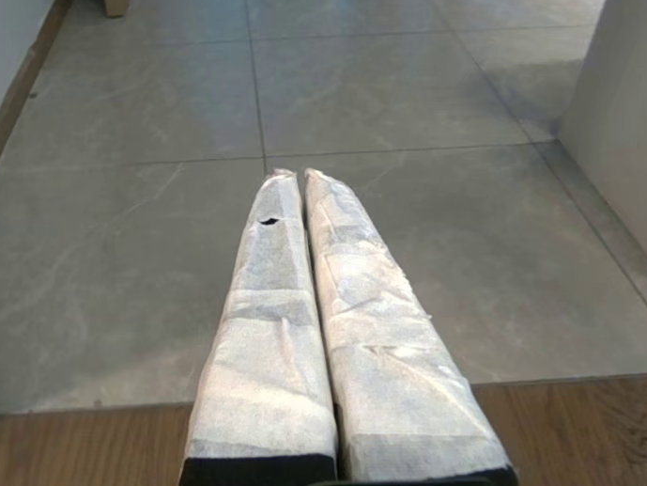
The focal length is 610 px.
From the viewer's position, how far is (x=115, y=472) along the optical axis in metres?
0.799

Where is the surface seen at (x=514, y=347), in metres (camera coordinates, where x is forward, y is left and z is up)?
(1.011, -0.293, -0.163)

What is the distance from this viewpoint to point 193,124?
1.446 m

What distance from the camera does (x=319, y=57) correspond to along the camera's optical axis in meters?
1.729

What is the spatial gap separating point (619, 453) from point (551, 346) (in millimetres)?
181

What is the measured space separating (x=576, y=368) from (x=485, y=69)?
98.9 centimetres

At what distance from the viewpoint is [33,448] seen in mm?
811

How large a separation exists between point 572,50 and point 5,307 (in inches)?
64.12

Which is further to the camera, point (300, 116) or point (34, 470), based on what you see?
point (300, 116)

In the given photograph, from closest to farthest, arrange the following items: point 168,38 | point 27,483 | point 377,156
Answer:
point 27,483 → point 377,156 → point 168,38

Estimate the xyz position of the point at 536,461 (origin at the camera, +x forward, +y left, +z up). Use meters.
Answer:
(0.870, -0.280, -0.291)

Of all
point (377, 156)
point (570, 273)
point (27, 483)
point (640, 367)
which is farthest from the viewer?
point (377, 156)

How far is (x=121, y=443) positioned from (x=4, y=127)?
34.79 inches

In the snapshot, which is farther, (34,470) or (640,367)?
(640,367)

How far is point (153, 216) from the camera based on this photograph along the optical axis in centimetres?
118.7

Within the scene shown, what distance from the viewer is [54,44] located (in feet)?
5.727

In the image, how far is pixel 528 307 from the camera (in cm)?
107.5

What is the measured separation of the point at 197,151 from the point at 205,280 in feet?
1.332

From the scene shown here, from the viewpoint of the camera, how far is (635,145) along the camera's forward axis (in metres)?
1.198

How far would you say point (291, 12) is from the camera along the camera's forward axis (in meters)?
1.967

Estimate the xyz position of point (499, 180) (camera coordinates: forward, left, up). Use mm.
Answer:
(1336, -360, 131)

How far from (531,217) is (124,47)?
4.009 feet
